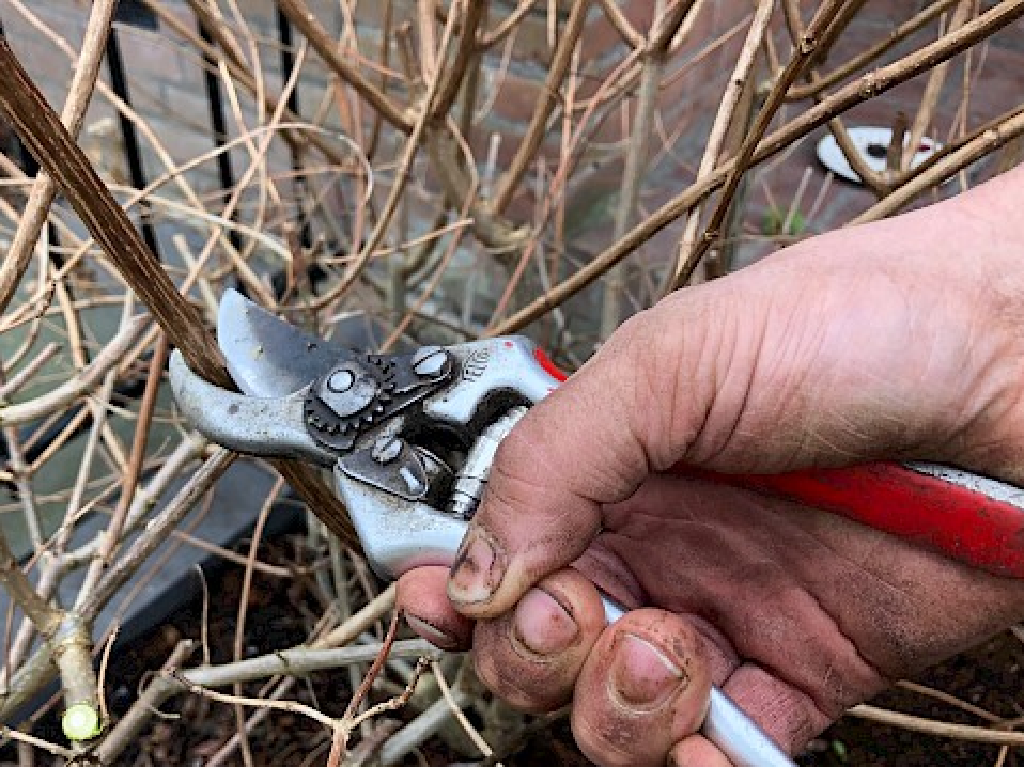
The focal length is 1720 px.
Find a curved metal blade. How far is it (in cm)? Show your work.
Location: (270, 349)
Edge pixels: (216, 323), (323, 372)
Apparent size = √((323 - 216)² + (372 - 323)²) = 118 px
Physical size ≈ 2.8 cm
Distance = focal length × physical size / apparent size = 1720 × 2.8 / 118 = 40.8 cm
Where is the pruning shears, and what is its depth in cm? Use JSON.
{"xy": [454, 445], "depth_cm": 41.5}
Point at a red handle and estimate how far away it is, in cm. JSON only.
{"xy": [924, 507], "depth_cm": 38.2}
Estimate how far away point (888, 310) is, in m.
0.383
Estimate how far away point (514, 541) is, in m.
0.381
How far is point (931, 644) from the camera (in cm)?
41.9
